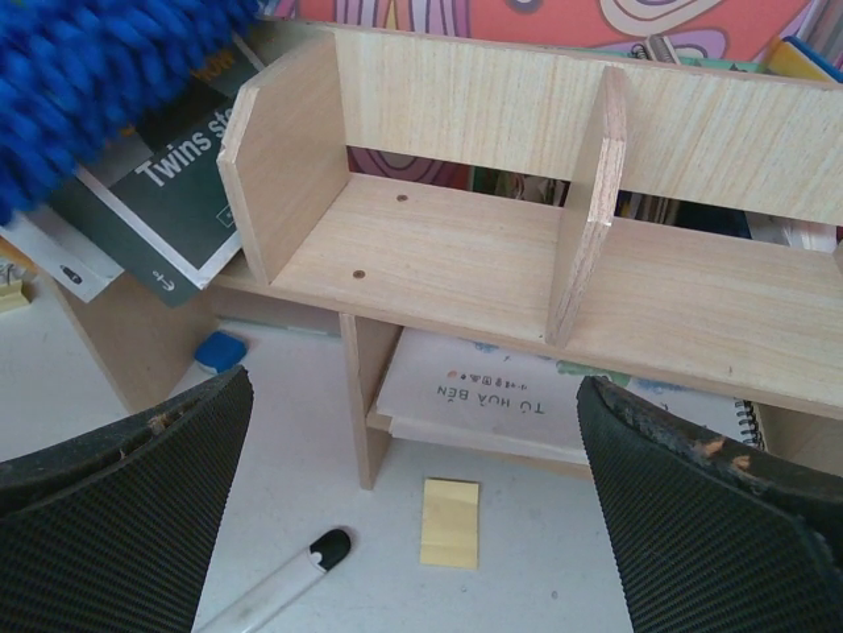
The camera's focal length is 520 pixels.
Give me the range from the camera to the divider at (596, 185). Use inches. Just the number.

9.5

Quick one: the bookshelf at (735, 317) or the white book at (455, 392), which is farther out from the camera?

white book

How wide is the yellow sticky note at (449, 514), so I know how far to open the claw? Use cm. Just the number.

4.9

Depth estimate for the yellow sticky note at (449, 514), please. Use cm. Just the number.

48.1

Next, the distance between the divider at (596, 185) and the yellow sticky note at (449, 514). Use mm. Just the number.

345

